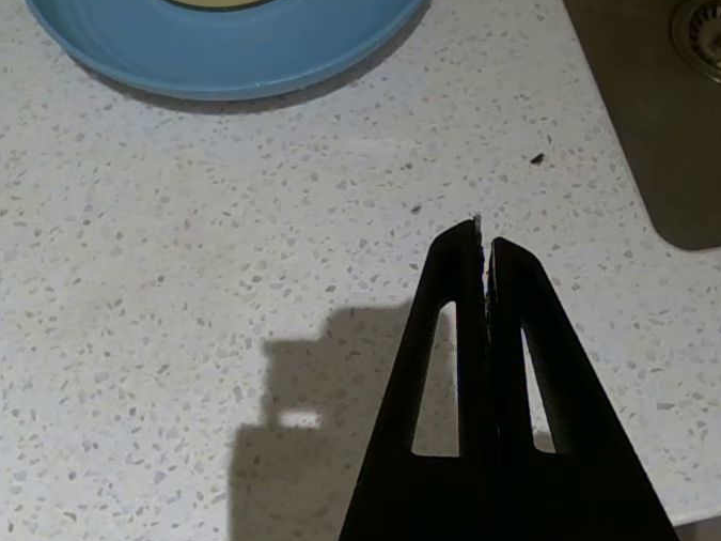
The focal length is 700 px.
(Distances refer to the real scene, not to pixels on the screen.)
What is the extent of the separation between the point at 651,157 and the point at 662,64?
0.321ft

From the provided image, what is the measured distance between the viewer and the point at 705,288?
27.2cm

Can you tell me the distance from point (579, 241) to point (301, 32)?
0.526 feet

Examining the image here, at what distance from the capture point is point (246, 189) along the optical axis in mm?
301

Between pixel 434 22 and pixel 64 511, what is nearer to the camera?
pixel 64 511

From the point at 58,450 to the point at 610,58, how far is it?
534mm

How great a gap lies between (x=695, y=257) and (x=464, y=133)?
4.43 inches

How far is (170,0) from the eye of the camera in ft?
1.11

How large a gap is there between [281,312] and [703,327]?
6.58 inches

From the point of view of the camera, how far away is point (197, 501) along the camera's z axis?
0.820 ft

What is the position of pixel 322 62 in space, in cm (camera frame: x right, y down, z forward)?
(-1.6, -8.8, 29.8)

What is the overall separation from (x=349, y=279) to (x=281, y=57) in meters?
0.11

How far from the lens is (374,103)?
31.8 centimetres

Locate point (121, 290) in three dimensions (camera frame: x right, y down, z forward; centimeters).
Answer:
(-9.5, 0.8, 28.4)

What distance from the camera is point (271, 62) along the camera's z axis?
1.058 ft

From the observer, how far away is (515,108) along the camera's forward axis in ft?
1.03

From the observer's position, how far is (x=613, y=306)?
0.27 meters

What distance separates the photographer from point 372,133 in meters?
0.31

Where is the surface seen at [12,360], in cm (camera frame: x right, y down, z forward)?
(-13.3, 3.5, 27.5)
